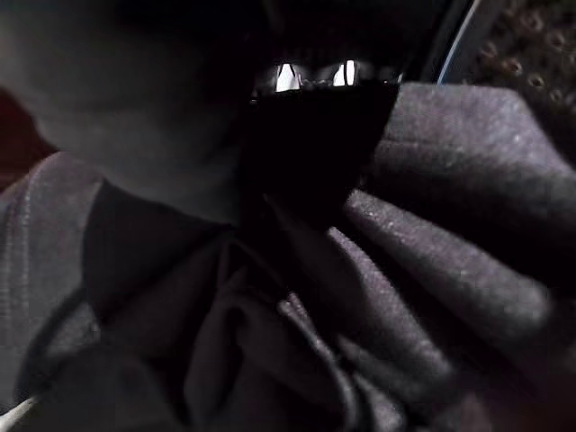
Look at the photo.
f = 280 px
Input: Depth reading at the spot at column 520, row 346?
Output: 2.5 inches.
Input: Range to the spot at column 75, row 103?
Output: 2.1 inches.
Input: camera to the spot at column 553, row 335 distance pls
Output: 2.4 inches.
